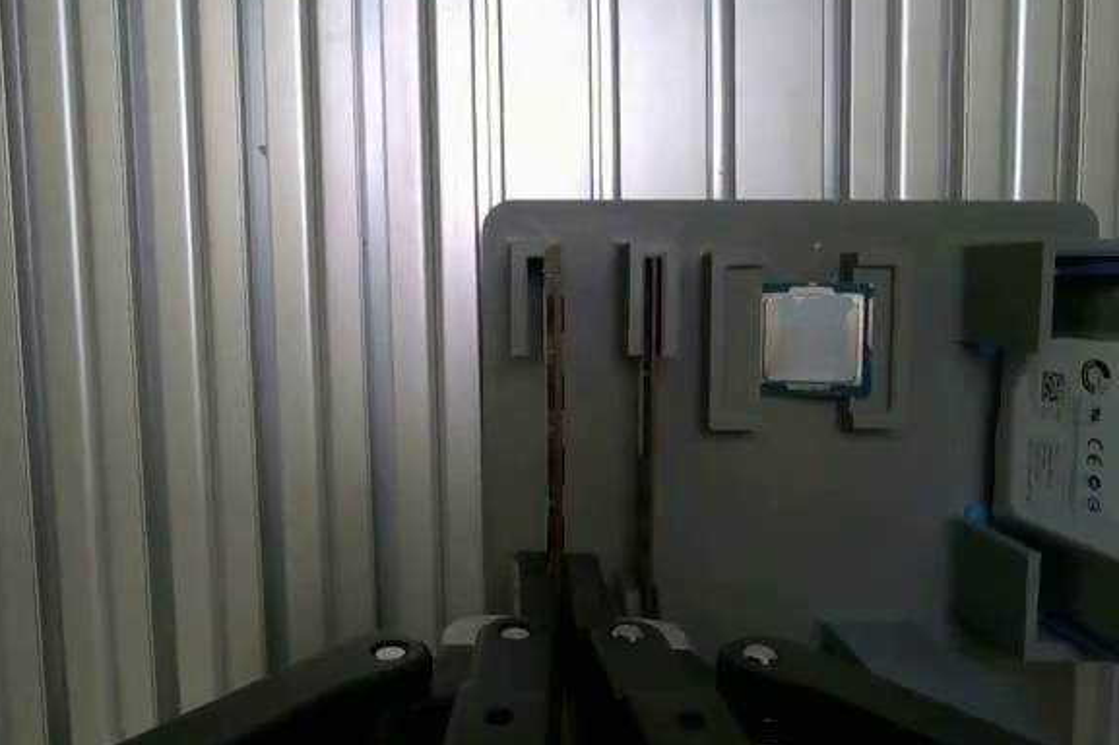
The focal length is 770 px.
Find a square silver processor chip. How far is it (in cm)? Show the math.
Pixel: (815, 324)
Edge pixels: (815, 286), (815, 390)
Size in pixels = 390 − 286 = 104 px
True size ≈ 3.4 cm
Depth = focal length × true size ÷ size in pixels = 770 × 3.4 ÷ 104 = 25.2 cm
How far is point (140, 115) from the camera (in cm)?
25.8
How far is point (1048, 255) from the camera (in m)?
0.21
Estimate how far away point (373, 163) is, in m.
0.26
